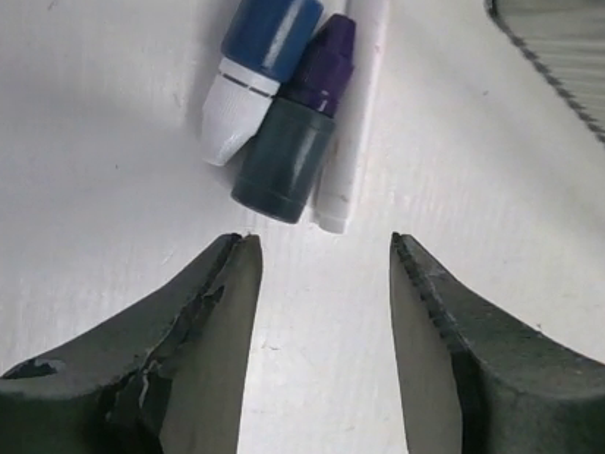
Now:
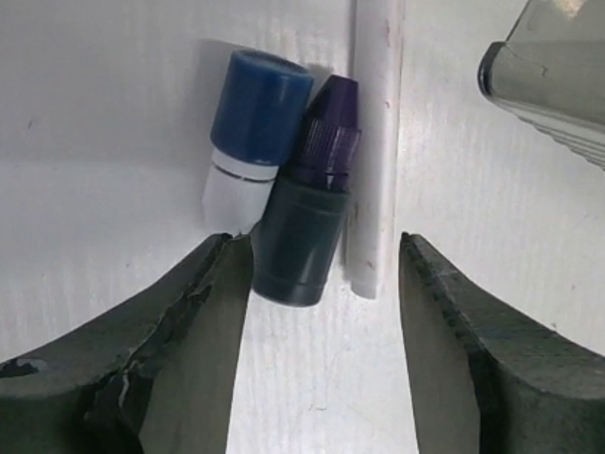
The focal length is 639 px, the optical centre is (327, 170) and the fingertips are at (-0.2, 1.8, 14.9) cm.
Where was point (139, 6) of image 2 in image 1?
out of view
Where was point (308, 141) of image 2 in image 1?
[309, 66]
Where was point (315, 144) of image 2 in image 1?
[315, 69]
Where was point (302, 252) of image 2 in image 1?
[291, 166]
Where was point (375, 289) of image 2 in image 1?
[343, 223]
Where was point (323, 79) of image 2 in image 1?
[327, 15]
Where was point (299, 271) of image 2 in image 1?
[286, 185]
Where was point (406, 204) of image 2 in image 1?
[378, 151]
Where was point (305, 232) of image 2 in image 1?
[296, 147]
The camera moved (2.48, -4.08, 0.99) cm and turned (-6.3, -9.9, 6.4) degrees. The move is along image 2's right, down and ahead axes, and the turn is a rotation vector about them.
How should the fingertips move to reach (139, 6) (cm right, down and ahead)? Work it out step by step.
Match in image 1: out of view, so can't triangulate
Depth by eye ≈ 15.2 cm
Right of the camera = (x − centre x) × depth ÷ focal length = (139 − 327) × 15.2 ÷ 639 = -4.5 cm
Down from the camera = (y − centre y) × depth ÷ focal length = (6 − 170) × 15.2 ÷ 639 = -3.9 cm
Offset = (right, down, depth) − fingertips = (-4.5, -3.9, 15.2) − (-0.2, 1.8, 14.9) = (-4.3, -5.7, 0.3) cm
Would the fingertips close on that exact spot? no
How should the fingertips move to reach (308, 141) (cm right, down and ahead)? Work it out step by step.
Match in image 1: (309, 66)
Lens distortion: small
Without the rotation = (309, 66) rotated by (6.3, 9.9, -6.4) degrees = (405, -13)
Parallax in y = -13 − 141 = -154 px
Pixels from centre = -13 − 170 = -183 px
Depth = (focal length × move down − pixels from centre × move ahead) ÷ parallax = (639 × (-4.08) − (-183) × 0.99) ÷ (-154) = (-2607.12 − (-181.17)) ÷ (-154) = -2425.95 ÷ (-154) = 15.8 cm
Right of the camera = (x − centre x) × depth ÷ focal length = (308 − 327) × 15.8 ÷ 639 = -0.5 cm
Down from the camera = (y − centre y) × depth ÷ focal length = (141 − 170) × 15.8 ÷ 639 = -0.7 cm
Offset = (right, down, depth) − fingertips = (-0.5, -0.7, 15.8) − (-0.2, 1.8, 14.9) = (-0.3, -2.5, 0.9) cm
Would the fingertips close on that exact spot? no
